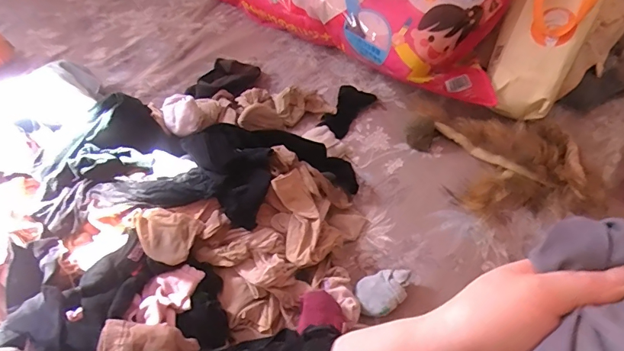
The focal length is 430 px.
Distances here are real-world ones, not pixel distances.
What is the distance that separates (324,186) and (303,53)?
16.25 inches

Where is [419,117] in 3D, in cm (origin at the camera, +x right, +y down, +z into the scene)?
(19.6, -10.6, 78.1)

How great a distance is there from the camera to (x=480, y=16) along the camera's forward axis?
0.73 m

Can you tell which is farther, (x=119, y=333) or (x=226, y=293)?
(x=226, y=293)

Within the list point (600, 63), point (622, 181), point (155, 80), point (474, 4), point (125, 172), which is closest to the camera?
point (125, 172)

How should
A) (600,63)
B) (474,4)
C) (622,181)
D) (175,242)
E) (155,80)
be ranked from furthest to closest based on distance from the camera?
(622,181) → (155,80) → (600,63) → (474,4) → (175,242)

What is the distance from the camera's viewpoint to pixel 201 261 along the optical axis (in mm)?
573

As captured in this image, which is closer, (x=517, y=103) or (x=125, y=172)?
(x=125, y=172)

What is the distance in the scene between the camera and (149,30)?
1037 millimetres

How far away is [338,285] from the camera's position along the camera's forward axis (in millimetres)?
596

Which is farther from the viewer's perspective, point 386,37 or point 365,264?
point 386,37

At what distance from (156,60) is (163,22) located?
0.520ft

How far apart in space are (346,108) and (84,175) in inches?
18.54

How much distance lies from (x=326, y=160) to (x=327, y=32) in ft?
0.96

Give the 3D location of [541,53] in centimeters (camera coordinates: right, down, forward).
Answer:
(39.3, -20.9, 73.4)

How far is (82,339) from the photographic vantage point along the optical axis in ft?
1.56

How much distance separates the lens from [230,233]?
1.925 ft

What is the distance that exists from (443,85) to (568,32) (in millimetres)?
216

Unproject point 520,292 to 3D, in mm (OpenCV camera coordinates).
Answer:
(114, 64, 234)

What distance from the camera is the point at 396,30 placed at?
742mm

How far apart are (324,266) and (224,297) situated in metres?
0.14

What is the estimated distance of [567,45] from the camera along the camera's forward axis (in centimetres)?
71.8

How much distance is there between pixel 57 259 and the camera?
1.746ft
